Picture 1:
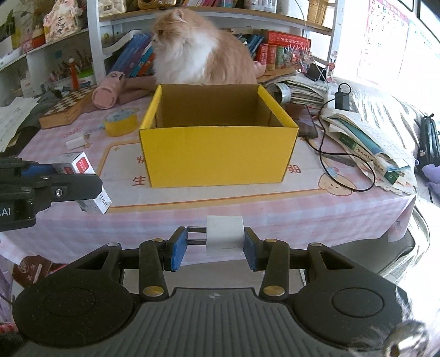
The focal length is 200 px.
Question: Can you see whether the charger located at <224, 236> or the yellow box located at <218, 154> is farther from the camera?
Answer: the yellow box

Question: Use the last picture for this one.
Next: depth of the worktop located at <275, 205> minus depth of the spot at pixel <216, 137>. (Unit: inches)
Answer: about 1.8 inches

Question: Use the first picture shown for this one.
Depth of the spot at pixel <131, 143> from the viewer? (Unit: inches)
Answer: about 17.6 inches

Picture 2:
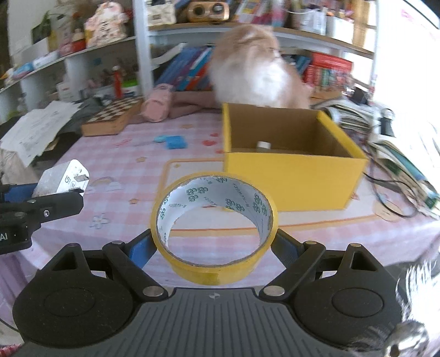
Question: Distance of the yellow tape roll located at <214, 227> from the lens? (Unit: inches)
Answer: about 12.7 inches

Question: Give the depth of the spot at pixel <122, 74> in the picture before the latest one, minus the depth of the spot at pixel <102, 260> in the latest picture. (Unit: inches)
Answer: 21.9 inches

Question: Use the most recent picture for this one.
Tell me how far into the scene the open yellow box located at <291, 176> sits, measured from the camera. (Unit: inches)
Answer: about 11.4 inches

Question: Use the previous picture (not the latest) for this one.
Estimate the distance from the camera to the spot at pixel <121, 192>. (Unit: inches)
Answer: about 13.4 inches

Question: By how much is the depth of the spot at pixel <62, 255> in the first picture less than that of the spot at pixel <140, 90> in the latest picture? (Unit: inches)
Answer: 16.7 inches

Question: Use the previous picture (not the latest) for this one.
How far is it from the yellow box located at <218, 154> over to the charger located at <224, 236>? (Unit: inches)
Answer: about 7.6 inches

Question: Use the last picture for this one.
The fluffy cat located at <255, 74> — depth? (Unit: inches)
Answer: about 16.7 inches

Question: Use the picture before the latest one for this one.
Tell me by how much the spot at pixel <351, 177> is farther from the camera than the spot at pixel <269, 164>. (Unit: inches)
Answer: about 2.3 inches

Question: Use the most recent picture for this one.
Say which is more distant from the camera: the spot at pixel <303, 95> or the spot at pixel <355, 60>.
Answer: the spot at pixel <355, 60>

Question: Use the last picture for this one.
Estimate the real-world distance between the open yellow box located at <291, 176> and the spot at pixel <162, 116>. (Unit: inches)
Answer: about 18.9 inches

